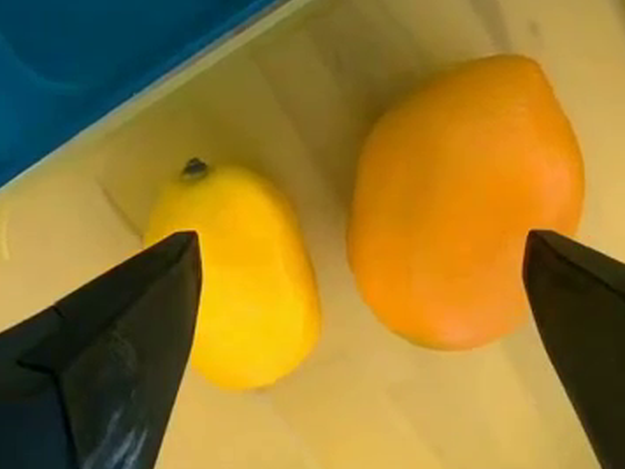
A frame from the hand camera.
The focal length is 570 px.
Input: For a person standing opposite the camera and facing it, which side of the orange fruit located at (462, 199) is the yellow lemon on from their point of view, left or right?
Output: right
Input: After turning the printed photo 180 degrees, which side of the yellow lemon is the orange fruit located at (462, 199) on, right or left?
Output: left
